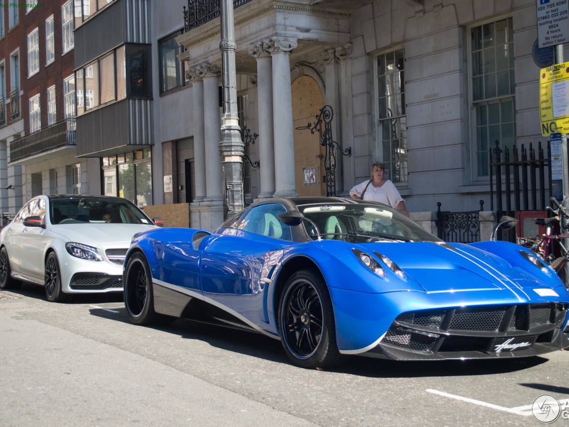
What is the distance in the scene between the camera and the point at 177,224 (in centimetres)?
1975

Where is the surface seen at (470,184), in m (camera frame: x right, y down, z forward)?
(3.42, -0.53, 13.28)

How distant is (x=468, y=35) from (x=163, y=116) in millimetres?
12614

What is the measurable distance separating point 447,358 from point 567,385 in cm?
89

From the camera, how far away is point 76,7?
28.5m

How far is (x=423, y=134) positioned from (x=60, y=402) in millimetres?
10705

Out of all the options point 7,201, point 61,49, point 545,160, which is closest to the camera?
point 545,160

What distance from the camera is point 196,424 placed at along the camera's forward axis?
4172 mm

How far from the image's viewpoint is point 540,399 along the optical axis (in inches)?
183

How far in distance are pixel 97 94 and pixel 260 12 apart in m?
12.1

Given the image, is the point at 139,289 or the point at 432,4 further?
the point at 432,4

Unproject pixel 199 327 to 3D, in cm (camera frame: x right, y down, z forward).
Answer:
(-95, 128, 808)

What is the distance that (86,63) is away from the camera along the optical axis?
2671 centimetres

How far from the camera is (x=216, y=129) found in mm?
18688

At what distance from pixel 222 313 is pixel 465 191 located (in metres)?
7.69

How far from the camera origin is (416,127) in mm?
14343

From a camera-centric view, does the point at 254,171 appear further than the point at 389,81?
Yes

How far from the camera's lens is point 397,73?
1505cm

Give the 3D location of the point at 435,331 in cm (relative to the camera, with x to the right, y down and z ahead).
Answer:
(105, 82, 500)

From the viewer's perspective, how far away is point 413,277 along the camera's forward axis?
521 centimetres

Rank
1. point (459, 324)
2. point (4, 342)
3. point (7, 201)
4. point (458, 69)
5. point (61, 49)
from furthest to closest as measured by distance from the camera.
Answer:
point (7, 201) → point (61, 49) → point (458, 69) → point (4, 342) → point (459, 324)

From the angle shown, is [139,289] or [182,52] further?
[182,52]

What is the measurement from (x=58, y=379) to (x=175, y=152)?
18370 millimetres
